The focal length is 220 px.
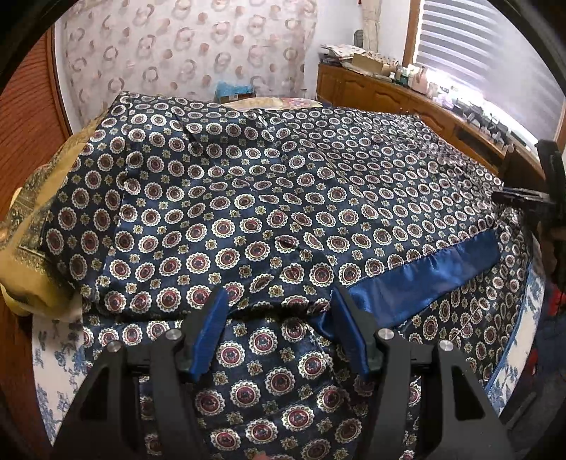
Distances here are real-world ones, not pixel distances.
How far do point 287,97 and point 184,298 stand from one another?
2163 millimetres

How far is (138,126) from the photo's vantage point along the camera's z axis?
150 mm

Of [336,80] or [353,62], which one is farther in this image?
[336,80]

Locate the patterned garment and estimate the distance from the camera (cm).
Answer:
[248, 198], 17.8 cm

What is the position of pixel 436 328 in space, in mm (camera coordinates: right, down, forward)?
(112, 67, 115)

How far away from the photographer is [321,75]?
68.28 inches

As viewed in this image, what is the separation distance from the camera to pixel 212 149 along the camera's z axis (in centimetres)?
20.0

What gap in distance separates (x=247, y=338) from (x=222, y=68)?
202.9 centimetres

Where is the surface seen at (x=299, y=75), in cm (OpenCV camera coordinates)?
(18.4, -154.5, 167.4)

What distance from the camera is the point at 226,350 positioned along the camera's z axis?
0.11 meters

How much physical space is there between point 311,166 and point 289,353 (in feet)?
0.56

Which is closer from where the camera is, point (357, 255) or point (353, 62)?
point (357, 255)

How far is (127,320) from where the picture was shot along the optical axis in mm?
109

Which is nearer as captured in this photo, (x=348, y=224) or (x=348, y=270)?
(x=348, y=270)

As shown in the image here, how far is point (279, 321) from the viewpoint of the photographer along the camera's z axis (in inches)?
4.79

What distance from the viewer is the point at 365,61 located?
1.24 metres

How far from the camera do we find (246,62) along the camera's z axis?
143.6cm

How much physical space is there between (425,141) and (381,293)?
306 millimetres
